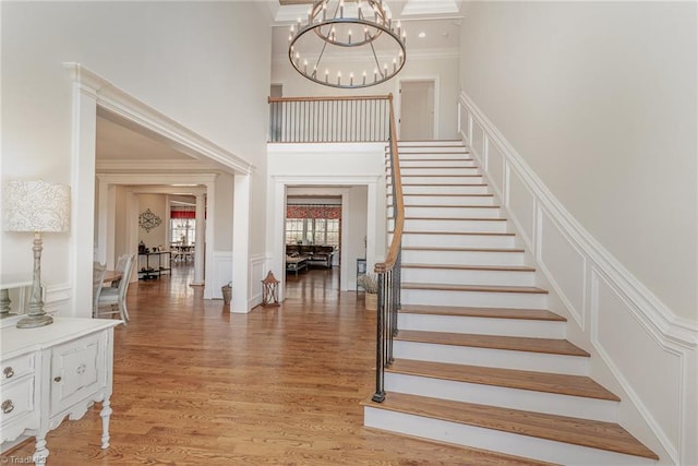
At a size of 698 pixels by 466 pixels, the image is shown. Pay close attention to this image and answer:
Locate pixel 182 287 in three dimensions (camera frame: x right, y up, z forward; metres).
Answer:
(-3.85, -1.26, 8.03)

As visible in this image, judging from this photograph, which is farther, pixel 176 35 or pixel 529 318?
pixel 176 35

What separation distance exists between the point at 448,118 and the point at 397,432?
23.9ft

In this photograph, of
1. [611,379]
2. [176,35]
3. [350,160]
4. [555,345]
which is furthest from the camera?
[350,160]

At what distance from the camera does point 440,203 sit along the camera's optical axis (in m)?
4.54

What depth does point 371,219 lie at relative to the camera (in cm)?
634

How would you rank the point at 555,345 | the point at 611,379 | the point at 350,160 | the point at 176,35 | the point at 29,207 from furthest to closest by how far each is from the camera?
the point at 350,160
the point at 176,35
the point at 555,345
the point at 611,379
the point at 29,207

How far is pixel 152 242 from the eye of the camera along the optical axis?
11.1 metres

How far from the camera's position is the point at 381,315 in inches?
92.4

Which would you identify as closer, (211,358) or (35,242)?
(35,242)

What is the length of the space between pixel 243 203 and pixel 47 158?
11.5ft

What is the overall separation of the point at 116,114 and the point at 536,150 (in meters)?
3.66

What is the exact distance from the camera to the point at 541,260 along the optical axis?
3143 mm

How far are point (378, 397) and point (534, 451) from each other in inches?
37.1

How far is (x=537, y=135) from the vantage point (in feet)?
10.8

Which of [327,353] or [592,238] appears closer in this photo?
[592,238]

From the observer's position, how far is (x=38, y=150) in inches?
80.6

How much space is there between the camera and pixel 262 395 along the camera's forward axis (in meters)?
2.82

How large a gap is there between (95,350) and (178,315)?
12.2 ft

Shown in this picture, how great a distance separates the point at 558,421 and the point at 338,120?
23.1ft

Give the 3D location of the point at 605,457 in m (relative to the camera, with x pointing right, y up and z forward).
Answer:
(1.38, -1.21, 1.87)

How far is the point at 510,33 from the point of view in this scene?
13.4 ft

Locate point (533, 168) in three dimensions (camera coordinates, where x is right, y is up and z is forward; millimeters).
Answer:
(1798, 626, 3375)
